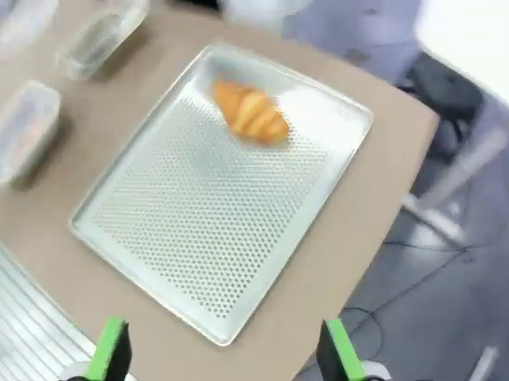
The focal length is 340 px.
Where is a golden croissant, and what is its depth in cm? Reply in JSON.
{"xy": [251, 110], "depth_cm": 45.3}
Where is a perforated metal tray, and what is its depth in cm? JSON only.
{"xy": [203, 234], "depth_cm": 46.8}
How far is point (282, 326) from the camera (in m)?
0.426
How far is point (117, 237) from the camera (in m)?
0.486
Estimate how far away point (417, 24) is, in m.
1.506
